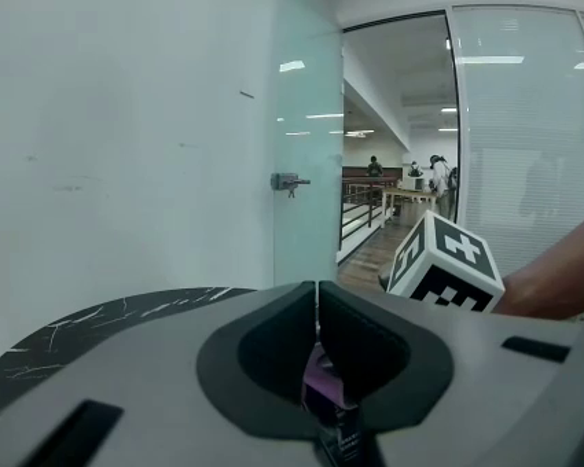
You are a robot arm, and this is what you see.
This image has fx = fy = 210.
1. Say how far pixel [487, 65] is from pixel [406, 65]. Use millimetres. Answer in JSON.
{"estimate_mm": 1627}
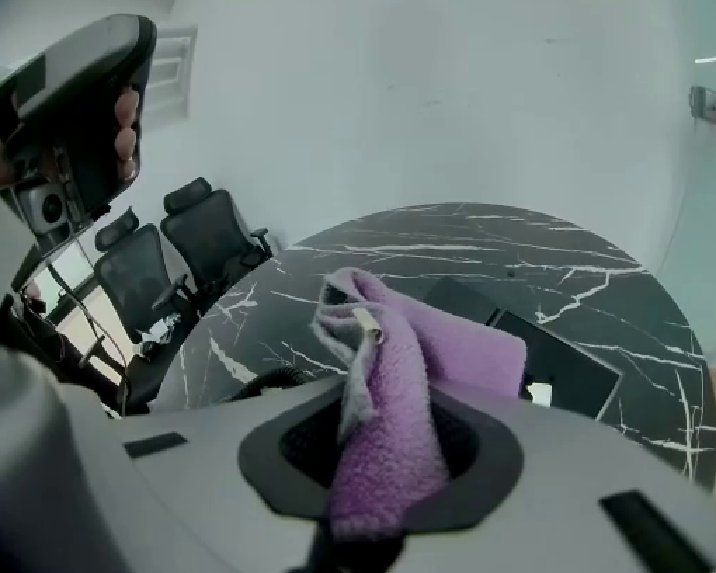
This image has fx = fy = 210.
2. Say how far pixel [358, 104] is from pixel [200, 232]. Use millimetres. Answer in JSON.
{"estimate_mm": 1284}
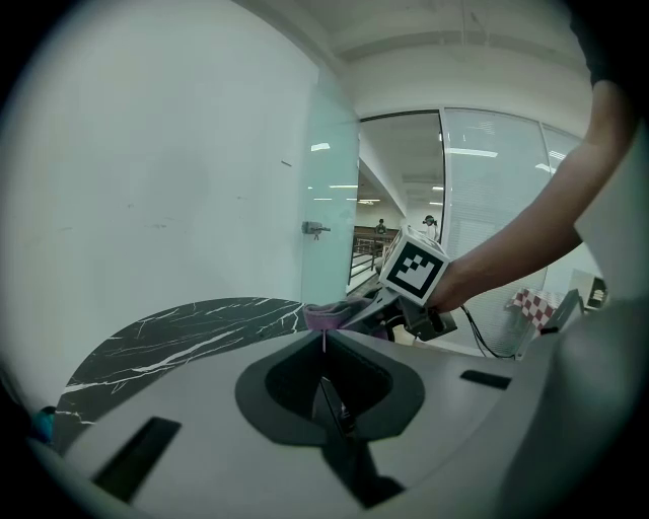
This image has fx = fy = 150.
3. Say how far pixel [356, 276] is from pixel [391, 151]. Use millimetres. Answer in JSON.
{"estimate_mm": 2603}
